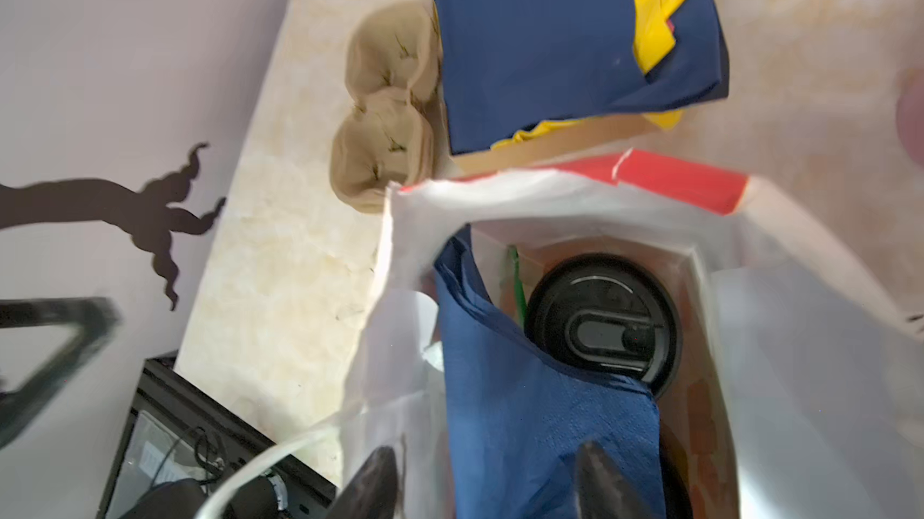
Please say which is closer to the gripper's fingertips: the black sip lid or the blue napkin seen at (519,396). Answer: The blue napkin
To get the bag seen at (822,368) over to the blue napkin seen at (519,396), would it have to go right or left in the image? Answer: Left
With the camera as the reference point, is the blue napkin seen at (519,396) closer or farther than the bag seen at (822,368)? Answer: Farther
